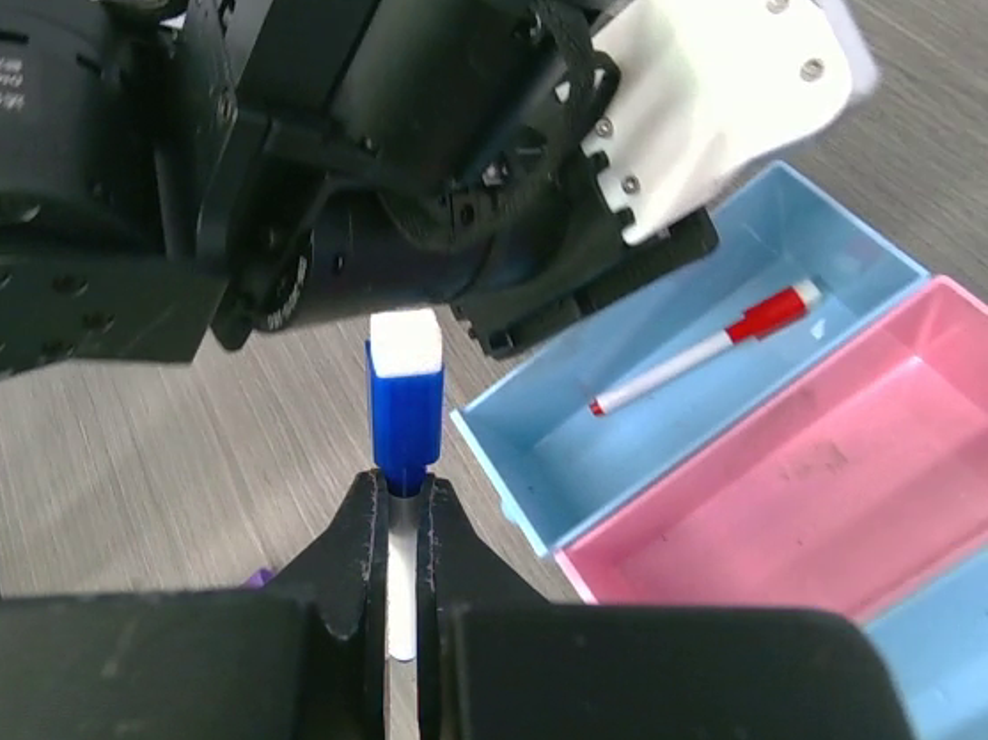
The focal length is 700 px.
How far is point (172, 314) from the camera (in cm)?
15.8
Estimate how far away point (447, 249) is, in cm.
18.9
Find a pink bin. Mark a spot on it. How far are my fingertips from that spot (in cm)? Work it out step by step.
Where the fingertips would meet: pixel (410, 489), depth ≈ 14.9 cm
Pink bin: pixel (843, 494), depth ≈ 28.9 cm
Ahead = object depth - fingertip depth = 28.9 - 14.9 = 14.0 cm
Right of the fingertips ≈ 17.9 cm
Down from the fingertips ≈ 1.9 cm
Total distance = √(ahead² + right² + down²) = √(14.0² + 17.9² + 1.9²) = 22.8 cm
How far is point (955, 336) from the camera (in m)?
0.255
